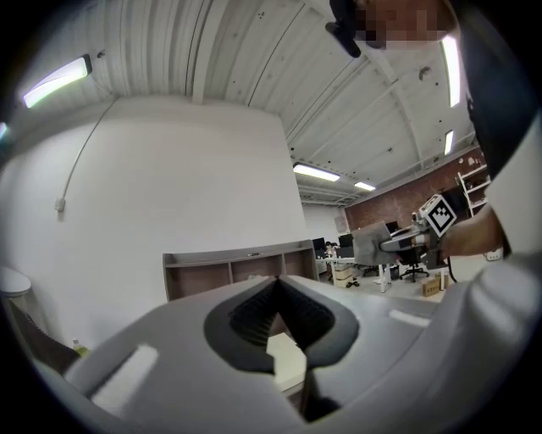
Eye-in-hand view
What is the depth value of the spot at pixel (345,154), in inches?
Roughly 91.5 inches from the viewpoint.
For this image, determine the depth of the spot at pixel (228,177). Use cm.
It's 83.9 centimetres away.
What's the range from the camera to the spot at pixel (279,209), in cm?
About 95.9 centimetres from the camera.
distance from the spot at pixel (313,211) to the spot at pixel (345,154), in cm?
They're about 252.9 centimetres apart.
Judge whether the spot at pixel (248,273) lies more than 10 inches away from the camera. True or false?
True
